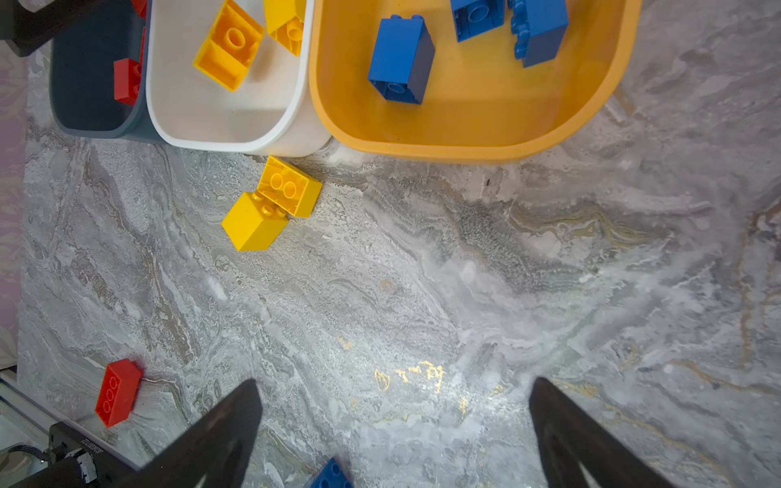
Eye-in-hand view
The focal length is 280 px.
> jaws right of the yellow brick located at (256, 221)?
Yep
> Does the blue brick located at (402, 58) lie closer to the camera than the white container located at (261, 119), or farther from it?
Closer
> Measured from the yellow brick located at (256, 221), is the yellow lego located at (229, 48) up or down in the camera frame?
Up
> To line up with the white container located at (261, 119), does the gripper go right or left?
Left
> For the blue brick located at (402, 58) to end up at the yellow brick located at (256, 221), does it shift right or left?
Left
> Which direction on screen, down or up, brings the yellow brick located at (256, 221) to the white container located at (261, 119)?
Up
> The yellow lego located at (229, 48) moves left: farther from gripper?
Yep
> To put the yellow brick located at (256, 221) at the blue brick located at (402, 58), which way in the frame must it move? Answer with up or down.
Up
